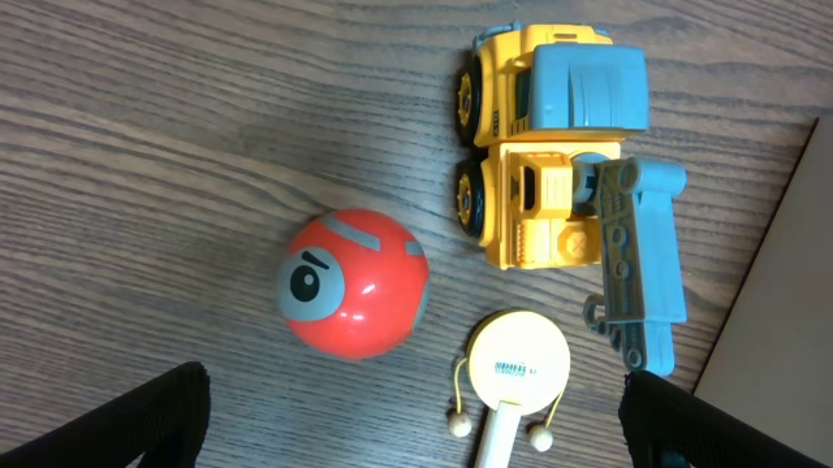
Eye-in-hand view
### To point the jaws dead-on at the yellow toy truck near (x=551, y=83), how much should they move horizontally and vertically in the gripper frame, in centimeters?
4.2 cm right, then 5.7 cm up

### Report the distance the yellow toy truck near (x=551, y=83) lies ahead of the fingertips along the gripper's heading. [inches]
approx. 2.7 in

